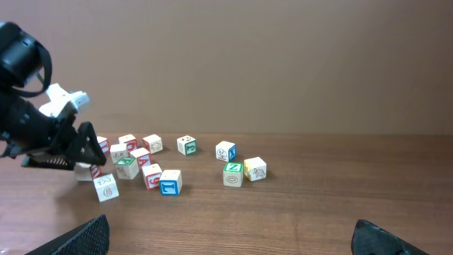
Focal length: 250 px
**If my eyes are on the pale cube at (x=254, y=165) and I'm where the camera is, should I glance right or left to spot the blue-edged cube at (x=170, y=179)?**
Left

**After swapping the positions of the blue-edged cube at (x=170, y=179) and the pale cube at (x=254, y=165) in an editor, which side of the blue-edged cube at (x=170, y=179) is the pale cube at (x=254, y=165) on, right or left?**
Left

